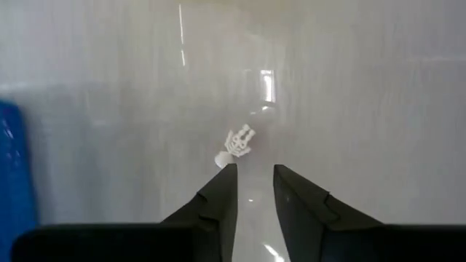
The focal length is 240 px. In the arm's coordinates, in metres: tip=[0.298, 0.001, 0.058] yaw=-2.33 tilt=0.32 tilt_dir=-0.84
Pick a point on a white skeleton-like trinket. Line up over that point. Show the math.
White skeleton-like trinket: pixel (237, 143)
Going straight down, the gripper lands at: (246, 156)
Offset right in the picture ~ -0.007 m
Offset up in the picture ~ 0.011 m
Picture right, in the arm's axes = (cos(yaw), sin(yaw)) = (cos(-2.33), sin(-2.33)) = (-0.688, -0.725)
Picture up, in the arm's axes = (-sin(yaw), cos(yaw)) = (0.725, -0.688)
Move = offset right * picture right + offset up * picture up = -0.007 * (-0.688, -0.725) + 0.011 * (0.725, -0.688) = (0.013, -0.002) m
Goal = tip + move = (0.298, 0.001) + (0.013, -0.002) = (0.311, -0.001) m
Length of the move = sqrt(0.013**2 + (-0.002)**2) = 0.013 m
Lined up to begin with (within 0.02 m)? 0.013 < 0.02, so yes
